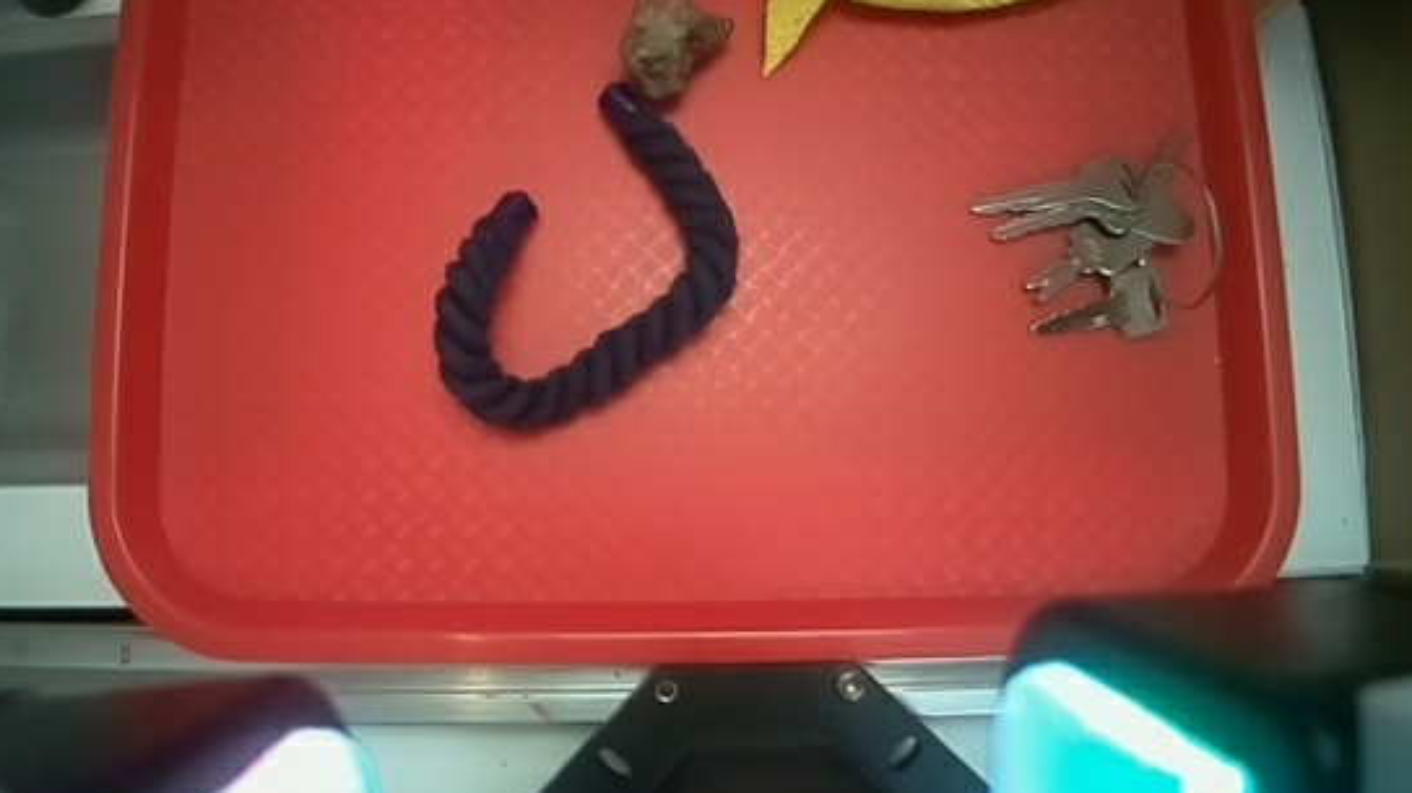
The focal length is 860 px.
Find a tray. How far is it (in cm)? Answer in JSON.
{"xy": [682, 547], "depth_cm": 29.6}
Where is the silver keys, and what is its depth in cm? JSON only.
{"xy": [1098, 248], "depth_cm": 30.3}
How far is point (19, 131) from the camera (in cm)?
30.2
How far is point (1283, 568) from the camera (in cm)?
30.4
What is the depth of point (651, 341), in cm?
29.1
